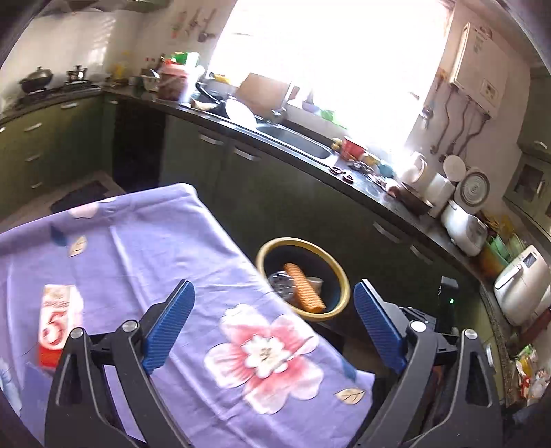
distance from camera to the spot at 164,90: 85.9 centimeters
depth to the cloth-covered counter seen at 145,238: 31.6 centimeters
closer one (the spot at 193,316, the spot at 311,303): The spot at 193,316
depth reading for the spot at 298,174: 75.0 centimeters
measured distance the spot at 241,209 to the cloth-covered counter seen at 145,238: 61.6 centimeters
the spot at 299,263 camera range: 57.0 centimeters
